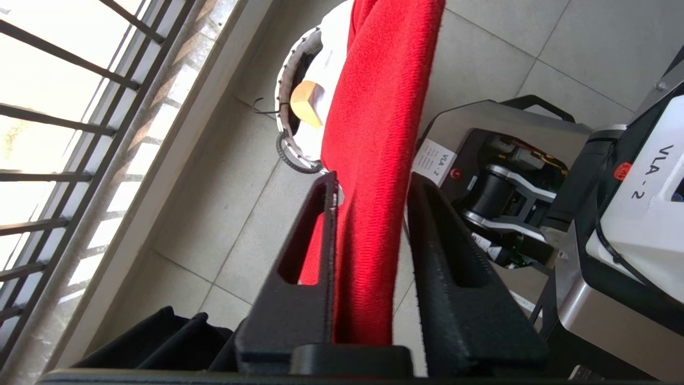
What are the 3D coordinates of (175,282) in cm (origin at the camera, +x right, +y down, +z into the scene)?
(-60.8, 31.1, 128.0)

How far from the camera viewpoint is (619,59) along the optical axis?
1205mm

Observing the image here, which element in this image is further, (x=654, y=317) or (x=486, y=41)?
(x=486, y=41)

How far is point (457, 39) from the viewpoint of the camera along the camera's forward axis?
1.231 meters

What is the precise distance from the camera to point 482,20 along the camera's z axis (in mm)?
1222

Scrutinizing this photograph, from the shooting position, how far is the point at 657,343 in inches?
14.23

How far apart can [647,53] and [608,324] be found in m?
1.321

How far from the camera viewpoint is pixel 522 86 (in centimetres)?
123.0

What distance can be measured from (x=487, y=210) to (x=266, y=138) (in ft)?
2.507

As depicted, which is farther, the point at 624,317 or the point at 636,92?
the point at 636,92

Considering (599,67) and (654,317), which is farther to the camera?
(599,67)

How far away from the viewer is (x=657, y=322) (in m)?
0.361

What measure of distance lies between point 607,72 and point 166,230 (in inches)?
66.28

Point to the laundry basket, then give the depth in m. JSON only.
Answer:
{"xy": [286, 106], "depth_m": 0.903}

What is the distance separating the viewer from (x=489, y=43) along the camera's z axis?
1.226m

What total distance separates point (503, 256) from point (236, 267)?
89.3 cm

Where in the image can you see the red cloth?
[374,134]

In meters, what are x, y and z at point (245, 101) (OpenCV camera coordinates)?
(-0.337, -0.342, 1.229)

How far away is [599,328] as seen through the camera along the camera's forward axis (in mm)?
364
